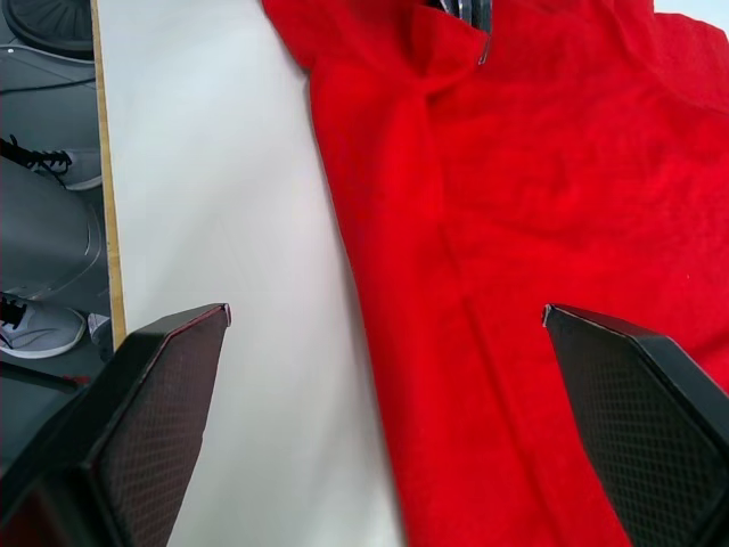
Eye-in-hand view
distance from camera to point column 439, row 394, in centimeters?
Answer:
I'd say 17.1 centimeters.
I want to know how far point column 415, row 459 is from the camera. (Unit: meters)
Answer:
The depth is 0.156 meters.
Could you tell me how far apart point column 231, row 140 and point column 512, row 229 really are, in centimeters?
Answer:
Somewhere around 14.3 centimeters.
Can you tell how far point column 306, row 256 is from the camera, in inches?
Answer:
I'd estimate 7.3 inches.
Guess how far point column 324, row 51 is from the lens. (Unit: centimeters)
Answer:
Roughly 24.3 centimeters from the viewpoint.
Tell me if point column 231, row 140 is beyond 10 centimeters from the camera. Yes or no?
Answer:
Yes.
